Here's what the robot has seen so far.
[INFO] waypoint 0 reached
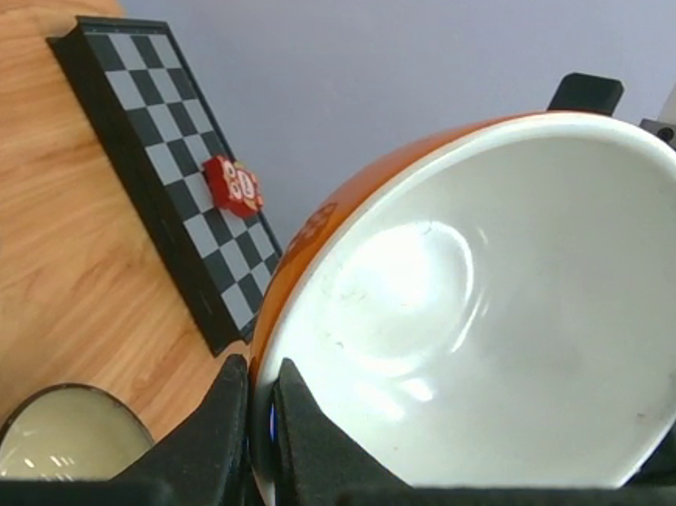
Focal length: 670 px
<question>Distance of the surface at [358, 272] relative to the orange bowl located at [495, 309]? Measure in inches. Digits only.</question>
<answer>1.7</answer>
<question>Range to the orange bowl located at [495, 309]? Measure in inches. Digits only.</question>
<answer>7.2</answer>
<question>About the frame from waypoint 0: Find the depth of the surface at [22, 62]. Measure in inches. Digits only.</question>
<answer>20.4</answer>
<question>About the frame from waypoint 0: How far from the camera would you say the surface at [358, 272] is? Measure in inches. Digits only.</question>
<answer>6.3</answer>
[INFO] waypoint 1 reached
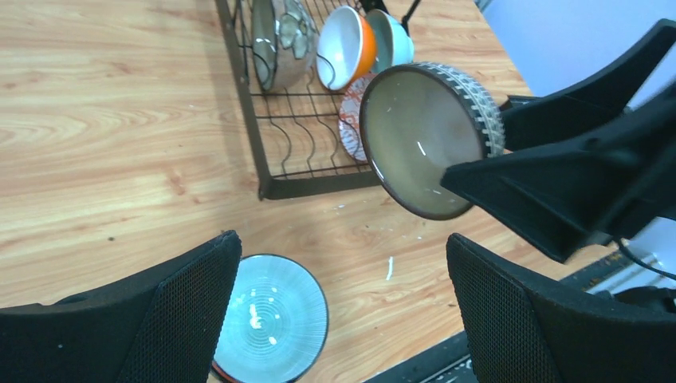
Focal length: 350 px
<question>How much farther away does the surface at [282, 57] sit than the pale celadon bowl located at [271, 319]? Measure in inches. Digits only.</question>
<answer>3.2</answer>
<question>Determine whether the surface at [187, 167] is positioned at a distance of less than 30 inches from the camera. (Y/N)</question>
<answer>Y</answer>
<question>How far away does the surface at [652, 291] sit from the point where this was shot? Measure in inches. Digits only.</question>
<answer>17.2</answer>
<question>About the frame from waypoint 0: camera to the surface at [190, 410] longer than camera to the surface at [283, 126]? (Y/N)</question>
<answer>N</answer>
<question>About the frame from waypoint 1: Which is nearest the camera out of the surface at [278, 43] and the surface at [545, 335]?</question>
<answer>surface at [545, 335]</answer>
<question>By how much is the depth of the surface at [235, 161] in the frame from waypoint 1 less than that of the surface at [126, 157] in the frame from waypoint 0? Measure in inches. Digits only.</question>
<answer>4.8</answer>
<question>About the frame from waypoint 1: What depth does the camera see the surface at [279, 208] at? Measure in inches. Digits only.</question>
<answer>17.4</answer>
